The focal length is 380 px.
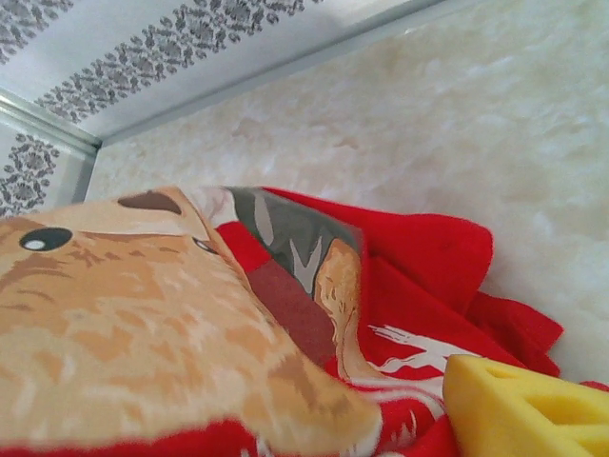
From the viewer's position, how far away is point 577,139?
0.26 metres

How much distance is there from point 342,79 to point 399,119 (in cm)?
9.2

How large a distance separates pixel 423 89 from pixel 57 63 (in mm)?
513

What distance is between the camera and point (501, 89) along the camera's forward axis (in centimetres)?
29.7

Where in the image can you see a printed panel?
[143,313]

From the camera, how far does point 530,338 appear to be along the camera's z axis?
0.23 metres

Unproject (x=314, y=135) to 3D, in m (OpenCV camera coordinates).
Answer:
(0.010, -0.102, 0.394)

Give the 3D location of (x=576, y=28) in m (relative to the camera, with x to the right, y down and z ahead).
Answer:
(0.205, -0.154, 0.280)

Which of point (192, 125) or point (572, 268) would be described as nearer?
point (572, 268)

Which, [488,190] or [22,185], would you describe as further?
[22,185]

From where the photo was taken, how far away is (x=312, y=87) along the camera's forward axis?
1.368 feet

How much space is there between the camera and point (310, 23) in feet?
1.40

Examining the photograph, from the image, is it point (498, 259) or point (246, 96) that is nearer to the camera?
point (498, 259)

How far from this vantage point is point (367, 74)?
0.38m

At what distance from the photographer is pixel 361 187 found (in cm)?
34.3

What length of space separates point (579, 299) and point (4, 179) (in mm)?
784

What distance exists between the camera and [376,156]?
34.4cm

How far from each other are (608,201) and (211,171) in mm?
394
